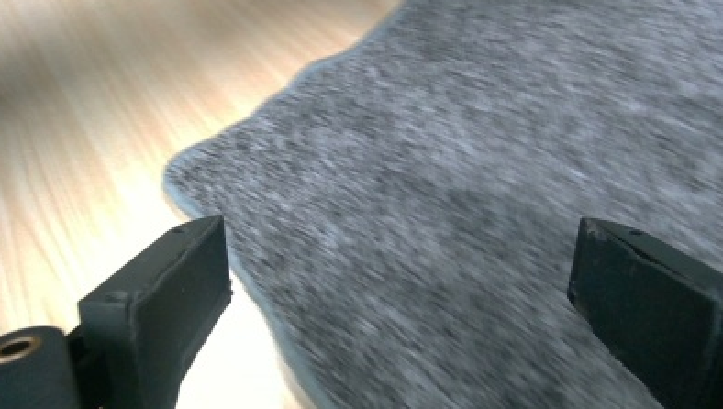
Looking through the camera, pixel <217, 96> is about 18 cm away.
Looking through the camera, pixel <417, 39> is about 18 cm away.
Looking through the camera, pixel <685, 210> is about 13 cm away.
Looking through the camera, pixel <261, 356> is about 13 cm away.
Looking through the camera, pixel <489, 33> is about 17 cm away.
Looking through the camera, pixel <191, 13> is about 20 cm away.
